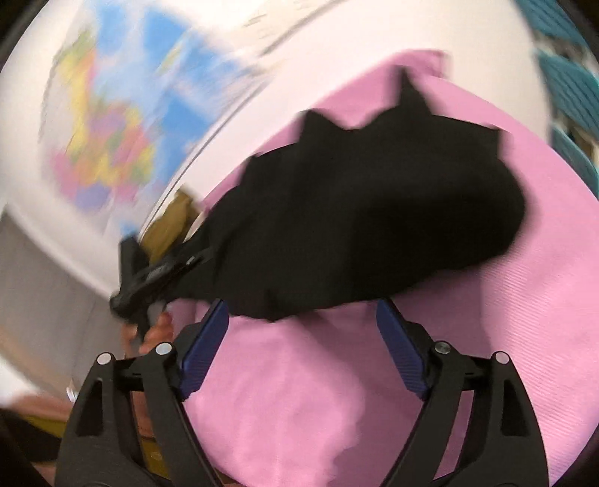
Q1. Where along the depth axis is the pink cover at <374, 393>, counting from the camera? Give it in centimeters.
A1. 10.6

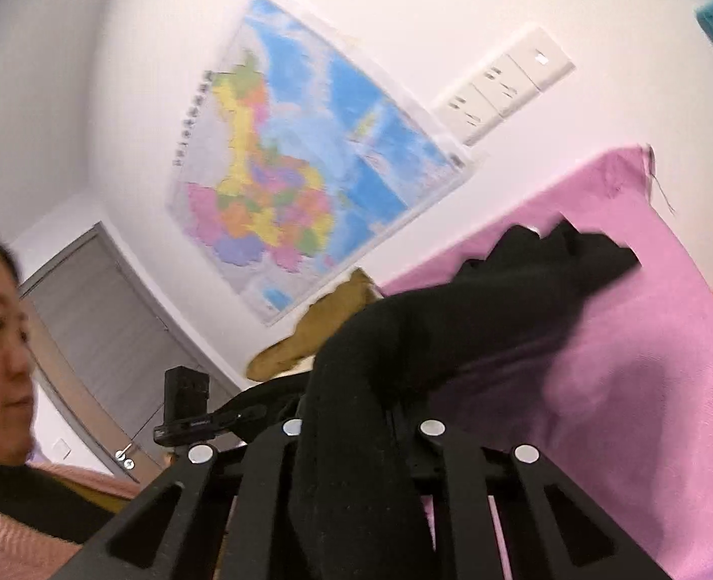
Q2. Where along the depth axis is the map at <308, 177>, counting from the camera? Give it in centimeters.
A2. 66.4

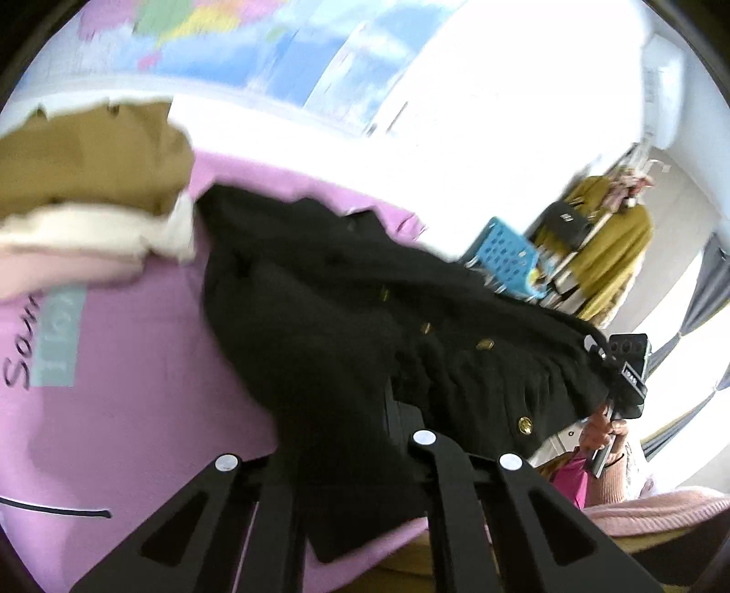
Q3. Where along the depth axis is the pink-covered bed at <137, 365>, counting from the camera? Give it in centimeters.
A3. 15.5

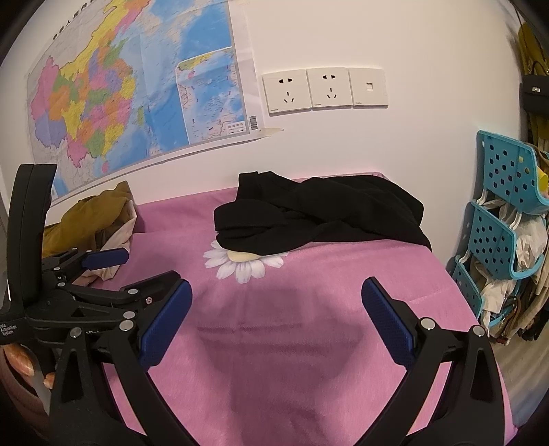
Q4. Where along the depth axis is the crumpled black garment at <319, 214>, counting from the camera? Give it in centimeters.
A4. 31.3

